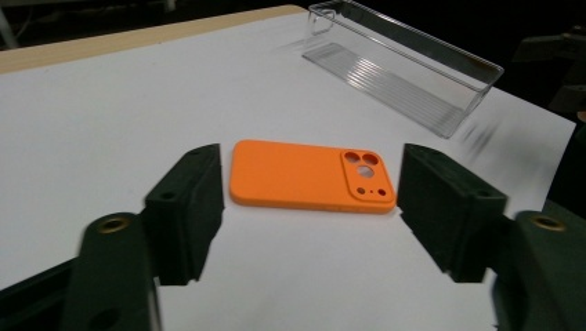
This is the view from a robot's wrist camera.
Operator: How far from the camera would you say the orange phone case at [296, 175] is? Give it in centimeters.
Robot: 27.7 centimeters
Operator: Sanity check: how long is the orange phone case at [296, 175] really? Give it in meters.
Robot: 0.151 meters
